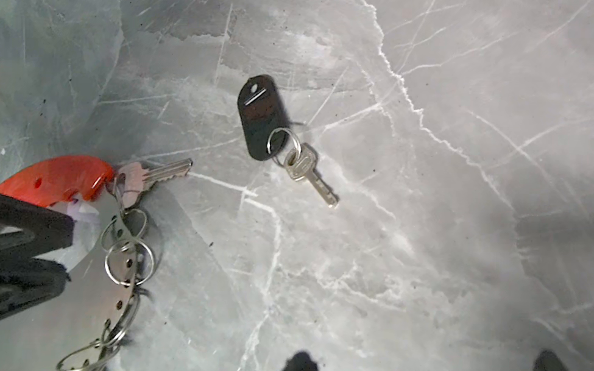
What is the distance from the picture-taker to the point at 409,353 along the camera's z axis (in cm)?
14.8

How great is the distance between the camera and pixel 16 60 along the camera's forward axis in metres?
0.397

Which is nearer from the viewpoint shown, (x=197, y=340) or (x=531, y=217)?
(x=531, y=217)

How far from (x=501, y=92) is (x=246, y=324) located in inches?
5.56

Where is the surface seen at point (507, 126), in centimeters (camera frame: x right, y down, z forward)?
(8.0, -2.1, 14.1)

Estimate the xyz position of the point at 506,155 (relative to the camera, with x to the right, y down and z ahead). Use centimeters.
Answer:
(7.8, -1.0, 13.9)

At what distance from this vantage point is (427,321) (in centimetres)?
14.6

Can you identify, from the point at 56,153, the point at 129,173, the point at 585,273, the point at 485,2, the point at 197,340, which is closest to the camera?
the point at 585,273

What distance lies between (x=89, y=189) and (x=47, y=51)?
0.160 metres

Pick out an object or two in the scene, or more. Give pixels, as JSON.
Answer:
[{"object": "keyring", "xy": [117, 284]}]

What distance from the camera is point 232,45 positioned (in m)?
0.249

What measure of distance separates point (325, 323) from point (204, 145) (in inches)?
4.54

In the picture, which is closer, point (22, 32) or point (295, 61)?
point (295, 61)

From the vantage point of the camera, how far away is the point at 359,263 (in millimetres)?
168

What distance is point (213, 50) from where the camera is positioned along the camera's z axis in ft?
0.846

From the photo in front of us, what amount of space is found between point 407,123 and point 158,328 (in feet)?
0.486

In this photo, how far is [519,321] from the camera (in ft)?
0.415

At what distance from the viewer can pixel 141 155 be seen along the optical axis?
0.885 ft
